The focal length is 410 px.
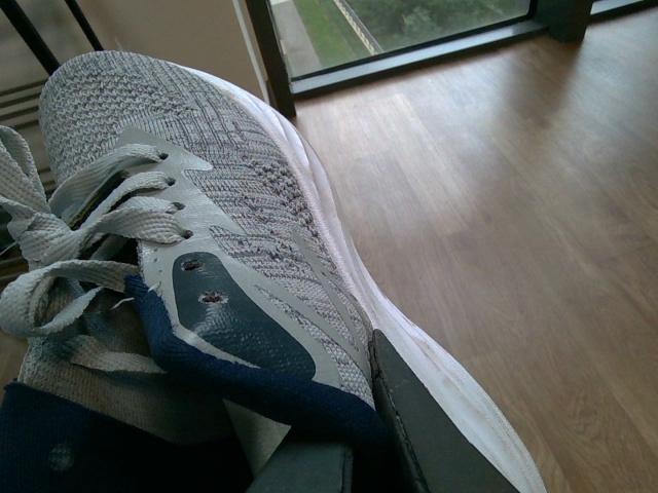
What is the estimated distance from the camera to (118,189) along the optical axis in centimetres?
11.0

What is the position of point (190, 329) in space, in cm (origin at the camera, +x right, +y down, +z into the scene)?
(-2.3, 1.3, 6.7)

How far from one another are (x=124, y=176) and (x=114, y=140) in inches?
1.01

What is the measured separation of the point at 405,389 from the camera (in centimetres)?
7.4

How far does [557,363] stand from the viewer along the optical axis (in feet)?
2.000

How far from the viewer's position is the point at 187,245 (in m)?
0.088

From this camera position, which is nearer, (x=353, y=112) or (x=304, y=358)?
(x=304, y=358)

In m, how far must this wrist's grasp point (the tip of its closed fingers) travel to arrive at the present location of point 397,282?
0.656

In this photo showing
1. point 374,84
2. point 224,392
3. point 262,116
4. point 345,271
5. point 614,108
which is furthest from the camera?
point 374,84

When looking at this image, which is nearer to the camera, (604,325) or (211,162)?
(211,162)

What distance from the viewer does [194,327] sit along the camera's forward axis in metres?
0.067

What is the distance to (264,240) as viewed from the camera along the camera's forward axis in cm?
9.8

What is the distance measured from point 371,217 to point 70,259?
789 millimetres

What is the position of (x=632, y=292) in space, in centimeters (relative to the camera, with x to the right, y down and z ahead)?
(49.7, 6.7, 66.4)

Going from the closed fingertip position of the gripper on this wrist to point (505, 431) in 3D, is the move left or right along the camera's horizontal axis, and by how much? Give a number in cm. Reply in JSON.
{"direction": "right", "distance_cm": 4.5}

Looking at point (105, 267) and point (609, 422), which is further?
point (609, 422)

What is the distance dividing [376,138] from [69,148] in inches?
39.96

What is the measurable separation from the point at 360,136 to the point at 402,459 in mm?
1110

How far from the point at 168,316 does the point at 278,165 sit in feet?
0.257

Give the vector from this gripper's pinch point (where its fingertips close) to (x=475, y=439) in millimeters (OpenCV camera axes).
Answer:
(31, 28, 8)

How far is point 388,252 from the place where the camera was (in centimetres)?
79.8

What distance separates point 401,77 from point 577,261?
0.879 metres

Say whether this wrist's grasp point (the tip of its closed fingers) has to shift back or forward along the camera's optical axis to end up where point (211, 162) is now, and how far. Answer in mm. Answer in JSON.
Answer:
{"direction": "forward", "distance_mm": 25}

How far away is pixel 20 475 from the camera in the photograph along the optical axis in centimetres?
8.2

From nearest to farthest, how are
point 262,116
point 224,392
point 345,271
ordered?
point 224,392 < point 345,271 < point 262,116

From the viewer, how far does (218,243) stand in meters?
0.090

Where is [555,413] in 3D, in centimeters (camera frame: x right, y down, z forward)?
(31.5, 22.6, 56.5)
